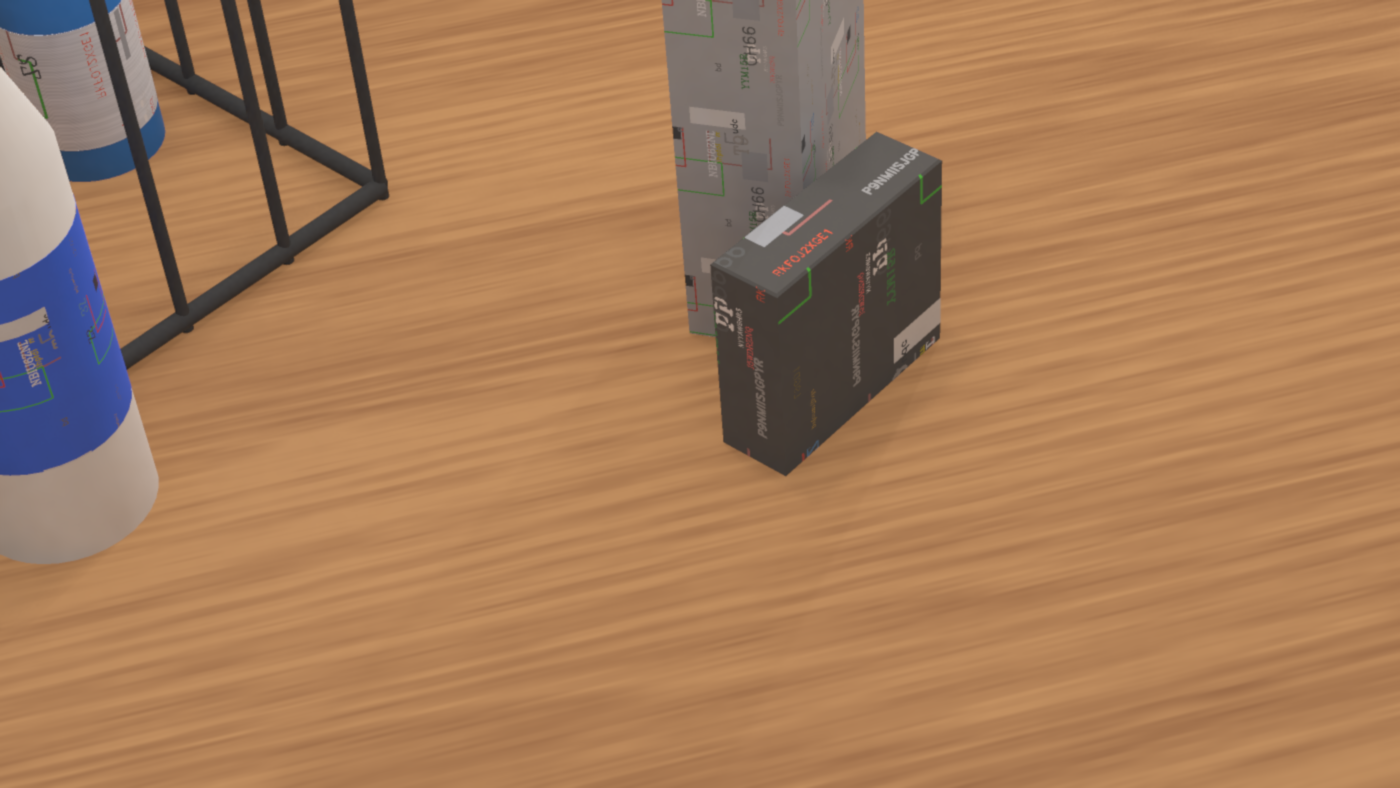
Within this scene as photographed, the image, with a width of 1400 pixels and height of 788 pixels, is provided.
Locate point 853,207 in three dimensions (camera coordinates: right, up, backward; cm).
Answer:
(4.8, 5.8, -74.4)

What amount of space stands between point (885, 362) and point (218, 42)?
344 mm

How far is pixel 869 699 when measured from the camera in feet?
2.292

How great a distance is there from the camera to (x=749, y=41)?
0.730 m

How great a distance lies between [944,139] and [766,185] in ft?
0.489

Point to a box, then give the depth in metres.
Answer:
(828, 301), 0.741 metres

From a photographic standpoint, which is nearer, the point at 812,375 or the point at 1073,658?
the point at 1073,658

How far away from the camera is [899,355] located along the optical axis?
2.605ft

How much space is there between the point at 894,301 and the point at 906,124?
0.148 metres

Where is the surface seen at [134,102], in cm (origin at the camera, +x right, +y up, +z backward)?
(-21.4, 11.0, -89.8)

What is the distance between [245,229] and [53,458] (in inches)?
6.80

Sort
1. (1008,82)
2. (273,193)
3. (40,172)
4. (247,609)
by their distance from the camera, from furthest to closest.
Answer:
(1008,82) → (273,193) → (247,609) → (40,172)

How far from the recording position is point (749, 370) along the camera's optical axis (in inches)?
29.42

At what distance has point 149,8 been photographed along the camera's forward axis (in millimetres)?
994

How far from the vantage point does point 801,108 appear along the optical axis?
0.744 meters

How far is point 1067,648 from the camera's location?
0.709 metres

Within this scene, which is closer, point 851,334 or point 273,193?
point 851,334

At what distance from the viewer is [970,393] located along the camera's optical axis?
2.599 feet
